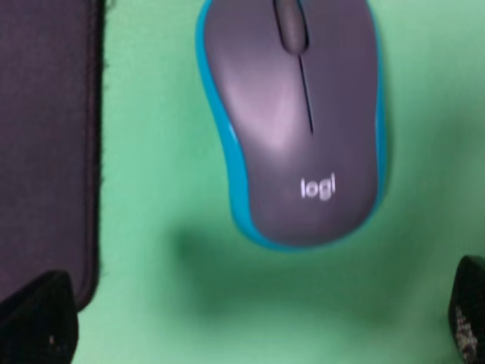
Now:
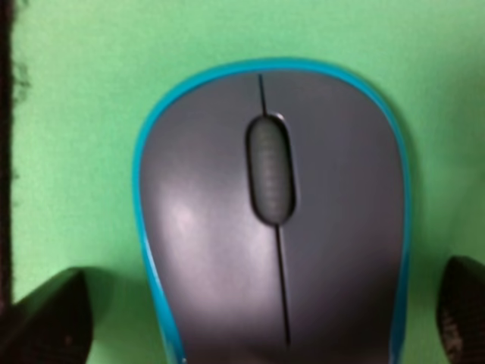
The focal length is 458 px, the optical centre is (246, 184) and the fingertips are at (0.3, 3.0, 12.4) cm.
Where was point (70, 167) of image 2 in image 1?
[146, 55]
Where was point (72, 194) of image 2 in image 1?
[149, 75]
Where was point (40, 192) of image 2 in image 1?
[125, 75]
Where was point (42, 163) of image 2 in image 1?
[126, 54]
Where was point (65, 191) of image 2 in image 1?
[144, 73]
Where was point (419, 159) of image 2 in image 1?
[386, 42]
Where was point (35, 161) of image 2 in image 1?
[121, 53]
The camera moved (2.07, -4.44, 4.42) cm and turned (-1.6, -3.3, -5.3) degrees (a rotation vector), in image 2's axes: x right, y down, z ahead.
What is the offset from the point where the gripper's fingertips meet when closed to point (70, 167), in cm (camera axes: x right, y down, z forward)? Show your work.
Same point in image 1: (146, 55)
Lens distortion: small
With the camera's turn undone = (146, 55) rotated by (1.6, 3.3, 5.3) degrees = (185, 35)
Parallax in y = 35 − 167 = -132 px
Pixels from centre = 35 − 184 = -149 px
Depth = (focal length × move down − pixels from centre × move ahead) / parallax = (458 × (-4.44) − (-149) × 4.42) / (-132) = (-2033.52 − (-658.58)) / (-132) = -1374.94 / (-132) = 10.4 cm
Right of the camera = (x − centre x) × depth / focal length = (70 − 246) × 10.4 / 458 = -4.0 cm
Down from the camera = (y − centre y) × depth / focal length = (167 − 184) × 10.4 / 458 = -0.4 cm
From the fingertips = (right, down, depth) − fingertips = (-4.0, -0.4, 10.4) − (0.3, 3.0, 12.4) = (-4.3, -3.4, -2.0) cm
Between the fingers? no
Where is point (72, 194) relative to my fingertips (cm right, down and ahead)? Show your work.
Same point in image 1: (149, 75)
Lens distortion: small
With the camera's turn undone = (149, 75) rotated by (1.6, 3.3, 5.3) degrees = (187, 55)
Parallax in y = 55 − 194 = -139 px
Pixels from centre = 55 − 184 = -129 px
Depth = (focal length × move down − pixels from centre × move ahead) / parallax = (458 × (-4.44) − (-129) × 4.42) / (-139) = (-2033.52 − (-570.18)) / (-139) = -1463.34 / (-139) = 10.5 cm
Right of the camera = (x − centre x) × depth / focal length = (72 − 246) × 10.5 / 458 = -4.0 cm
Down from the camera = (y − centre y) × depth / focal length = (194 − 184) × 10.5 / 458 = 0.2 cm
From the fingertips = (right, down, depth) − fingertips = (-4.0, 0.2, 10.5) − (0.3, 3.0, 12.4) = (-4.3, -2.8, -1.9) cm
Between the fingers? no
